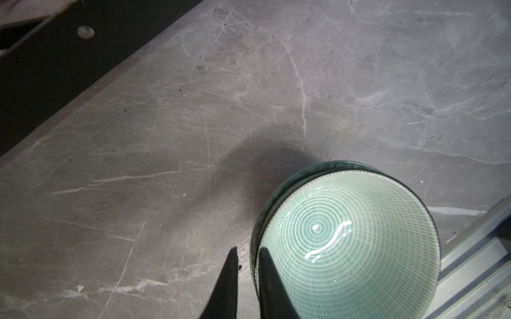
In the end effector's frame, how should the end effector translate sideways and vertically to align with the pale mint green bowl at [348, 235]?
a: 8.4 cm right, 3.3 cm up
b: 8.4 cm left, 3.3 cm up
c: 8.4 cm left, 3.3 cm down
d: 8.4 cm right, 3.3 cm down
d
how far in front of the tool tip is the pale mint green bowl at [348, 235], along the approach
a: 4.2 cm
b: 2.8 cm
a
